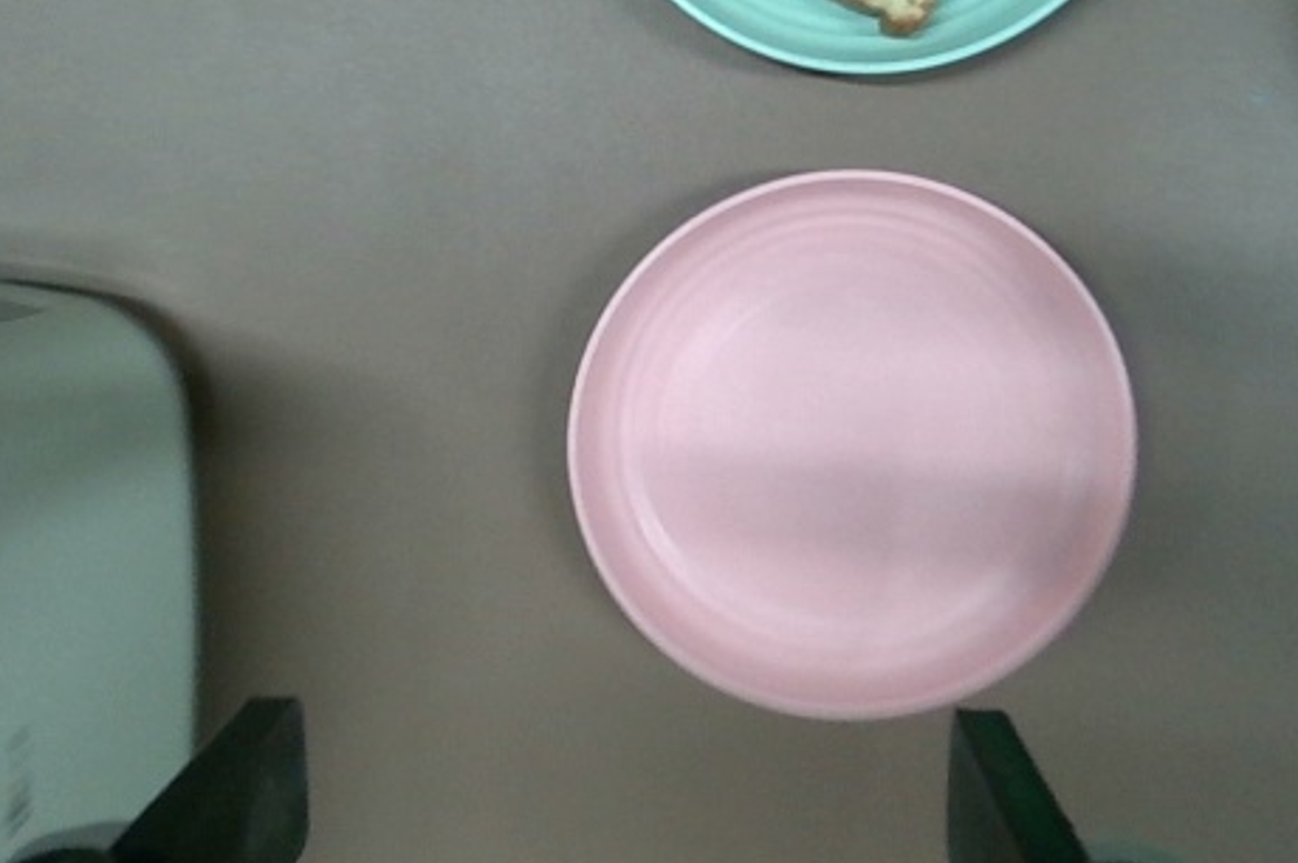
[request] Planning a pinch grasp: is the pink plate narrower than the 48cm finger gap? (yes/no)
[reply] Yes.
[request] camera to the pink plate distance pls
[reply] Around 40.8cm.
